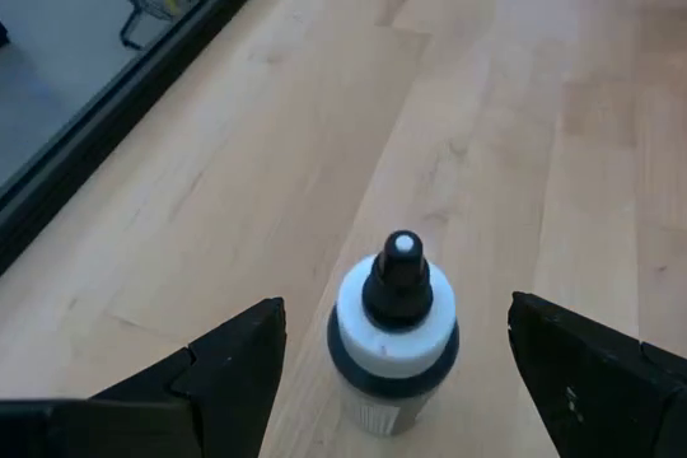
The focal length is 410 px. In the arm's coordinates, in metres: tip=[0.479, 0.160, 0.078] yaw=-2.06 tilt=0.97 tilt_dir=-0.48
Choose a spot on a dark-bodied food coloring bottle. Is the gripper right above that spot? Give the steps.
Dark-bodied food coloring bottle: pixel (395, 317)
Going straight down, the gripper lands at: (395, 305)
Gap right in the picture ≈ -0.002 m
Gap up in the picture ≈ -0.010 m
Picture right, in the arm's axes = (cos(yaw), sin(yaw)) = (cos(-2.06), sin(-2.06)) = (-0.470, -0.883)
Picture up, in the arm's axes = (-sin(yaw), cos(yaw)) = (0.883, -0.470)
Move = gap right × picture right + gap up × picture up = -0.002 × (-0.470, -0.883) + (-0.010) × (0.883, -0.470) = (-0.008, 0.006) m
New position = tip + move = (0.479, 0.160) + (-0.008, 0.006) = (0.471, 0.166) m
Length of the move = √((-0.008)² + 0.006²) = 0.010 m
Lined up (within 0.02 m)? 0.010 < 0.02, so yes
